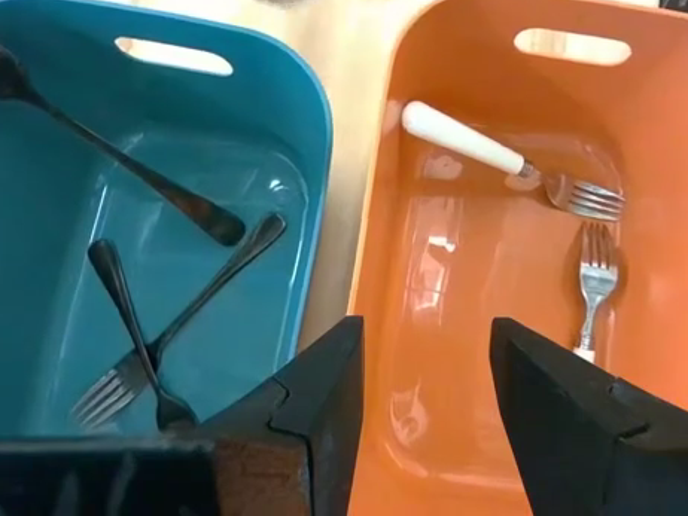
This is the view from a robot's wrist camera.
In the image, the sideways direction away from the glossy salmon bin seen at [679, 158] for the gripper is left.
In image terms, to be aligned with the gripper, the white-handled fork seen at [478, 144] must travel to the left.
Carrying the plain metal fork seen at [590, 284] to the white-handled fork seen at [478, 144] means a horizontal move to the left in the frame.
For the white-handled fork seen at [478, 144] versus the plain metal fork seen at [590, 284] in the camera frame, the vertical direction is up.
The vertical direction in the image that takes the gripper toward the glossy salmon bin seen at [679, 158] is up.
